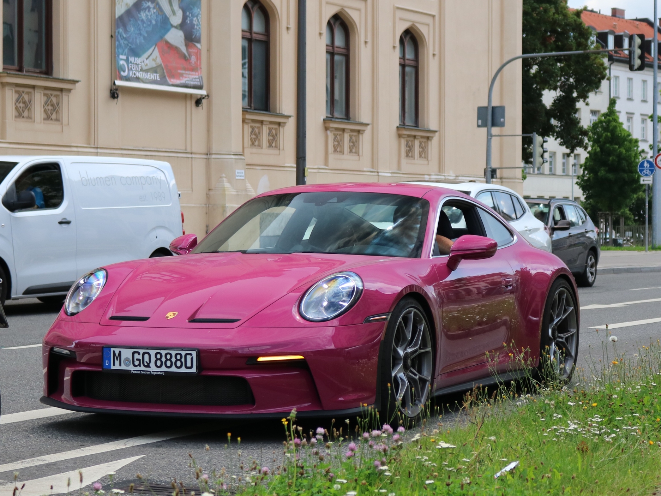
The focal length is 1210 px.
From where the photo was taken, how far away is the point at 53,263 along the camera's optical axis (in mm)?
14309

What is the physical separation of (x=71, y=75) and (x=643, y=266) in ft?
48.1

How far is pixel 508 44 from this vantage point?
39.1 m

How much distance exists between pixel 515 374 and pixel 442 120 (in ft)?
94.7

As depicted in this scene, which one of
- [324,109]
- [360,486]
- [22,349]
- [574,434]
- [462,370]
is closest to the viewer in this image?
[360,486]

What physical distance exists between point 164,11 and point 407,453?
22.8 m

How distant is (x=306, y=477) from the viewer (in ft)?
14.1

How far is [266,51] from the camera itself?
99.6 ft

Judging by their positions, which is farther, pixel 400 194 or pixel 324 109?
pixel 324 109

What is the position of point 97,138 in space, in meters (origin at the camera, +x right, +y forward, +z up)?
(-4.74, 24.68, 2.24)

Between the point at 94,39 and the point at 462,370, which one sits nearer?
the point at 462,370

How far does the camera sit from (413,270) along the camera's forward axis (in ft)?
22.0

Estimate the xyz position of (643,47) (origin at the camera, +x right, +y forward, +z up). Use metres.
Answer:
(7.77, 30.36, 4.98)

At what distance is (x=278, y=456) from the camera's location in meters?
5.53

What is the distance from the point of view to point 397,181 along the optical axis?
110 ft

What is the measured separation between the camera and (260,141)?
29398mm

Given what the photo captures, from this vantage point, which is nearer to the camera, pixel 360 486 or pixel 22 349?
pixel 360 486

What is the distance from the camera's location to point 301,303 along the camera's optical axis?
610 centimetres

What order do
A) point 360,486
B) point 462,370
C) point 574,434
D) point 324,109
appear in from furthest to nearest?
point 324,109 → point 462,370 → point 574,434 → point 360,486

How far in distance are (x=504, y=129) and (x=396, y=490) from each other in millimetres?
35780

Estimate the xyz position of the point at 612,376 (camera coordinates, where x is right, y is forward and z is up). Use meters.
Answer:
(1.68, 7.25, -0.77)

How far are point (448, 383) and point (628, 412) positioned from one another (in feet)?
3.88

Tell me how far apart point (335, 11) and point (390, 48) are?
2.62 m
